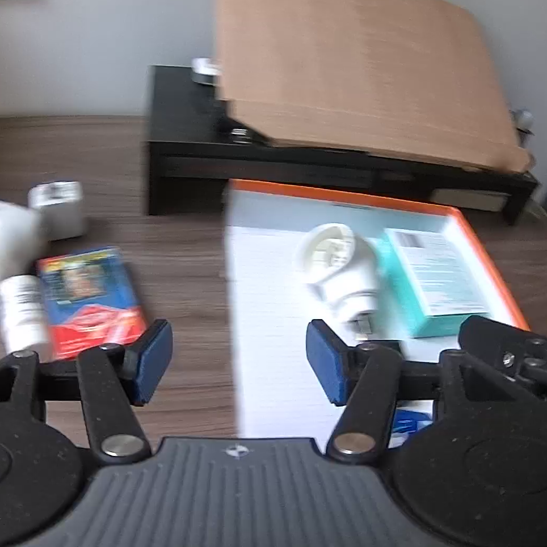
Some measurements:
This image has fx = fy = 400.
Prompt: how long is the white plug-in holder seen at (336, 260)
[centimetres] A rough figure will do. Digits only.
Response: 8

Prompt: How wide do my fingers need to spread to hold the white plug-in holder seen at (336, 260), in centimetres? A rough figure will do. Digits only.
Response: 5

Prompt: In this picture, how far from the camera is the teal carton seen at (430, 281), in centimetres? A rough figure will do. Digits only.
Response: 29

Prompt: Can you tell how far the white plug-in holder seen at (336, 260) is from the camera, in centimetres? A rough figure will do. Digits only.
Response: 27

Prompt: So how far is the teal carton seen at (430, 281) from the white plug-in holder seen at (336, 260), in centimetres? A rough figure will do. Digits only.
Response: 9

